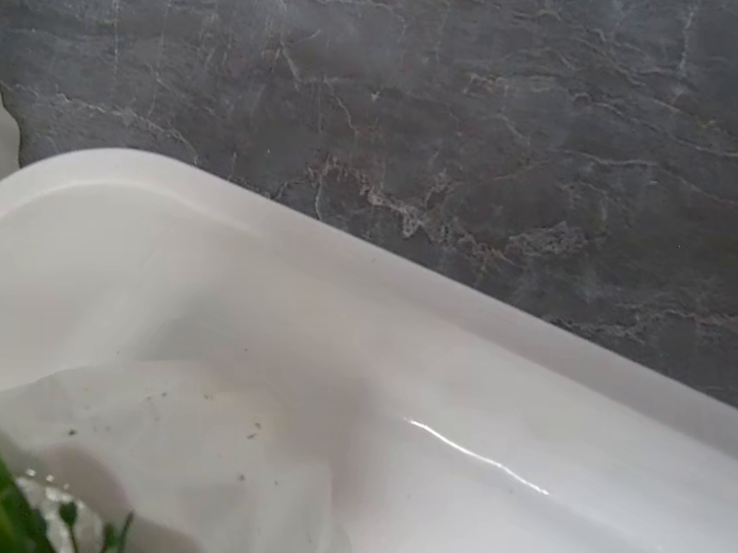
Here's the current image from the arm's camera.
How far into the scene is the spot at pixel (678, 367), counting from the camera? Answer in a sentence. Its depth is about 0.198 metres.
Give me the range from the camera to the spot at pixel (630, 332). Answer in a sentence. It's about 0.200 metres away.
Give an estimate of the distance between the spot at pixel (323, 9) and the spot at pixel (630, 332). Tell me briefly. Best guess: 0.131 metres.
